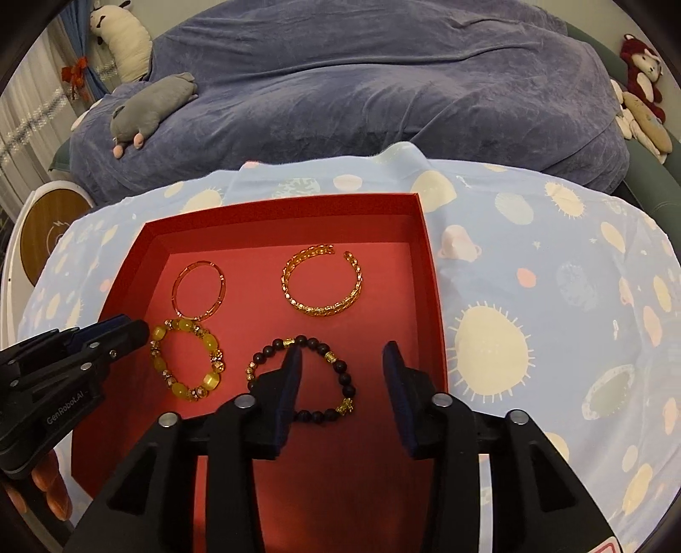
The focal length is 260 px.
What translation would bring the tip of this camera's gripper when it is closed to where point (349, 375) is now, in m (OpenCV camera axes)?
(0.003, 0.016, 0.021)

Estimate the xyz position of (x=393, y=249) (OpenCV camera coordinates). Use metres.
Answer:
(0.039, -0.029, 0.199)

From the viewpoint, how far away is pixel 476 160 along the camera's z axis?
0.610 metres

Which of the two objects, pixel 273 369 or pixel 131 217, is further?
pixel 131 217

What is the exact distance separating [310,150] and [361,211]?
1.879ft

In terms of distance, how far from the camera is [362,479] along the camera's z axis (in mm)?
120

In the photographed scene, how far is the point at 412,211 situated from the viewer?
0.567 feet

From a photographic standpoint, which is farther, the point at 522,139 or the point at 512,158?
the point at 512,158

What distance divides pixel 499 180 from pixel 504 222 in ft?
0.239

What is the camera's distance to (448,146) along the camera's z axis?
595 mm

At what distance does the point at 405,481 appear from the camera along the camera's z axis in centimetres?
11.6

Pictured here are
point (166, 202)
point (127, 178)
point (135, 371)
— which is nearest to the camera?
point (135, 371)

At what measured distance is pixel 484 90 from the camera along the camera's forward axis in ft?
1.678

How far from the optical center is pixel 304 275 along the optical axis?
19.6 centimetres

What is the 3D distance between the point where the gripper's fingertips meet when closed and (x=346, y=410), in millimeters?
37

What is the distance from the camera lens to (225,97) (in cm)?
71.0

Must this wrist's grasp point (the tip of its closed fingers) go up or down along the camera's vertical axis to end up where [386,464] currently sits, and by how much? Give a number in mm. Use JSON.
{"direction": "down", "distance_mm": 64}

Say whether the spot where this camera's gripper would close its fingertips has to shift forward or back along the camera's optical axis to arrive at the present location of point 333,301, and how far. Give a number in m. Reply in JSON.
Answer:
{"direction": "forward", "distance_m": 0.053}

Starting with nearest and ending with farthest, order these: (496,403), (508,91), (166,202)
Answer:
(496,403), (166,202), (508,91)

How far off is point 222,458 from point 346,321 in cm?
12.8

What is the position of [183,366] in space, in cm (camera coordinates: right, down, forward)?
(-12.0, 6.0, 16.7)

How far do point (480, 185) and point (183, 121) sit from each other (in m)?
0.905

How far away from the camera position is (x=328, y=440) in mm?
135

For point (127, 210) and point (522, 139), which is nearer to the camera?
point (127, 210)

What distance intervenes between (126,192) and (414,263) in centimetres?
110.3

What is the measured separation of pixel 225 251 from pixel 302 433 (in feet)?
0.544

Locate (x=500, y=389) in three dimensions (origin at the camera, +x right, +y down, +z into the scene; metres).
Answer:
(0.100, 0.065, 0.135)
